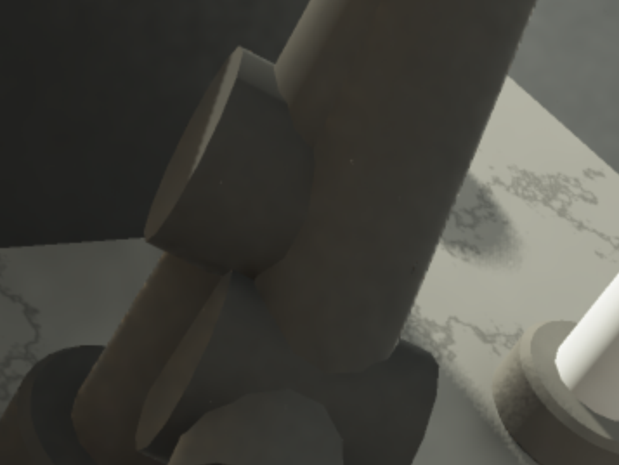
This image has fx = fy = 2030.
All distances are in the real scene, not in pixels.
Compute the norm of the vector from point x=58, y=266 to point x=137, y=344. approximately 6.7 inches
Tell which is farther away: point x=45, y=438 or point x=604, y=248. point x=604, y=248
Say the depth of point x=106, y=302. approximately 36.9 inches
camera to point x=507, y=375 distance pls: approximately 40.0 inches
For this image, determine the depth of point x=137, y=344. approximately 30.7 inches
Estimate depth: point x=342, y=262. approximately 28.1 inches
